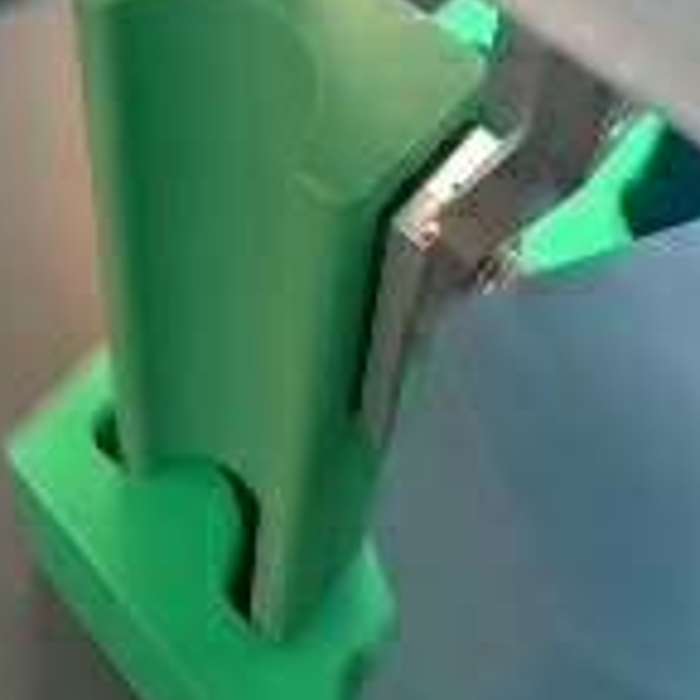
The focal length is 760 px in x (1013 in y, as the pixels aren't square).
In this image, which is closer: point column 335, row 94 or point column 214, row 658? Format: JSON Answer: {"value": "point column 335, row 94"}
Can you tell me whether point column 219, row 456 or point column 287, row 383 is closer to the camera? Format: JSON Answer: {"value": "point column 287, row 383"}
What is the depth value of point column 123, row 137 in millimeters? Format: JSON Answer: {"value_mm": 140}
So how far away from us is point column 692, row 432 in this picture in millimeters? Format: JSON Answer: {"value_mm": 94}
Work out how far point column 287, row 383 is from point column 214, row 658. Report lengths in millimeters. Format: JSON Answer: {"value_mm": 67}
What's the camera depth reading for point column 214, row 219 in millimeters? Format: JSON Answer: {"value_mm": 151}
